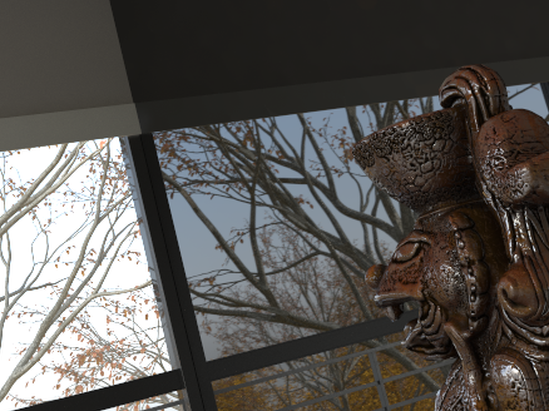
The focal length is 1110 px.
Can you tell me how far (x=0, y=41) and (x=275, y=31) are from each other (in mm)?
1640

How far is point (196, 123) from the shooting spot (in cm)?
471

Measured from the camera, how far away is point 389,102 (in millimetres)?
3454

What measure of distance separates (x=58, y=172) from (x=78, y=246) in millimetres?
12128

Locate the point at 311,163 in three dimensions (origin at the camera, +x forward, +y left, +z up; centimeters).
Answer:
(393, -13, 15)

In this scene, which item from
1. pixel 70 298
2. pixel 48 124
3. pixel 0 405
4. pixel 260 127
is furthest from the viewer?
pixel 70 298

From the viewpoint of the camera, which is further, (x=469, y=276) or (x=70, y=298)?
(x=70, y=298)

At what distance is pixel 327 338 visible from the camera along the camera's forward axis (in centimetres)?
402

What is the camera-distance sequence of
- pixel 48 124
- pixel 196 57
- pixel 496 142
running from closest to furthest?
1. pixel 496 142
2. pixel 196 57
3. pixel 48 124

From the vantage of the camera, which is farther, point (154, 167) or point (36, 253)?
point (36, 253)

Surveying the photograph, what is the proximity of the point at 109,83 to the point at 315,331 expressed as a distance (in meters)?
1.82

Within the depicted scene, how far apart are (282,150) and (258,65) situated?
34 cm

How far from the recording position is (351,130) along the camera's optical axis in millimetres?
3671

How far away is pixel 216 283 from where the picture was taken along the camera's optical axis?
15.7ft

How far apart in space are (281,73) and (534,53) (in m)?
1.34

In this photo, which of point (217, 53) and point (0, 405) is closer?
point (217, 53)

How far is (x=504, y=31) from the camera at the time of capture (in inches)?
116

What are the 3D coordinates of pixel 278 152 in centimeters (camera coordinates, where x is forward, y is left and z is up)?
(412, -2, 20)

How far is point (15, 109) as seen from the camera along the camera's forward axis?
5026 mm

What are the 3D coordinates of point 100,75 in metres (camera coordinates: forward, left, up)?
(5.25, 0.82, 0.61)

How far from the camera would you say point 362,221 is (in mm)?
3695

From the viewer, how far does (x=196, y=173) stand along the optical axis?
4.79 meters

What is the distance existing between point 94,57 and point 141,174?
60 centimetres
